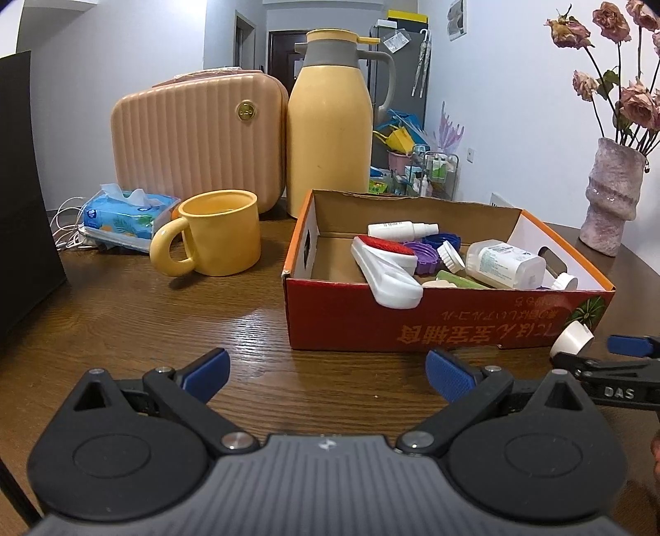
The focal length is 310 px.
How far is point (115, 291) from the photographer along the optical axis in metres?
0.304

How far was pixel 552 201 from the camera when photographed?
2.999 feet

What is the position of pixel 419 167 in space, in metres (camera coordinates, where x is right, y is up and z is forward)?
(0.626, 0.750, 1.987)

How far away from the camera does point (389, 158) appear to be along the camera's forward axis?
2676 millimetres

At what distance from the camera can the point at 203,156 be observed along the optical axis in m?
0.421

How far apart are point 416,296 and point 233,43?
11.777ft

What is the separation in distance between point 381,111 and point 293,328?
37.5cm

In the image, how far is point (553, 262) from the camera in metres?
0.320

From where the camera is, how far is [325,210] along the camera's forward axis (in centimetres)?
41.3

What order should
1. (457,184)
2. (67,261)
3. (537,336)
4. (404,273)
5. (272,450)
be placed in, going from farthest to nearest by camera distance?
(457,184), (67,261), (537,336), (404,273), (272,450)

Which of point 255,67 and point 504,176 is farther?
point 255,67

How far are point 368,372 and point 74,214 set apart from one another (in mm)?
3897

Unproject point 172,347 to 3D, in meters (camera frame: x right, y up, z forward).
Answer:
(-0.137, -0.063, 0.240)

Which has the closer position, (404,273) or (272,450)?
(272,450)

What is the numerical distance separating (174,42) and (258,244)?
2.760 meters

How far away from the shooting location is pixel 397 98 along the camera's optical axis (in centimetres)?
250.9

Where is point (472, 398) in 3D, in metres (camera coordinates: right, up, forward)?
(0.041, -0.036, 0.077)

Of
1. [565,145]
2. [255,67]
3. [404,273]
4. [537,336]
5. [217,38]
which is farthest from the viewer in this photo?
[255,67]

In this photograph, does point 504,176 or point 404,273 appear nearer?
point 404,273

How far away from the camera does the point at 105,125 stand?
218.0 centimetres

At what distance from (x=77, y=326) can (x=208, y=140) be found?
318 millimetres

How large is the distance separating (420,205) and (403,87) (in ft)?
8.852

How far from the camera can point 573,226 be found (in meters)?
0.796
